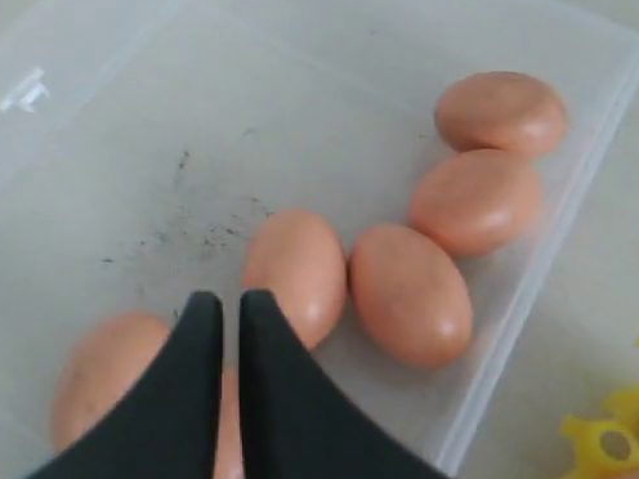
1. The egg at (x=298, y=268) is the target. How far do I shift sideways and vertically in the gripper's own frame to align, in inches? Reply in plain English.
To line the gripper up with the egg at (x=298, y=268) in its own frame, it should move 1.0 in to the right and 1.9 in down.
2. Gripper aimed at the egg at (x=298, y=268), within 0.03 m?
No
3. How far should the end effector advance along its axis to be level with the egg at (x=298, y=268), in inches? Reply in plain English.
Ignoring sideways offset, the egg at (x=298, y=268) is ahead of the fingertips along the tool axis by 4.4 in.
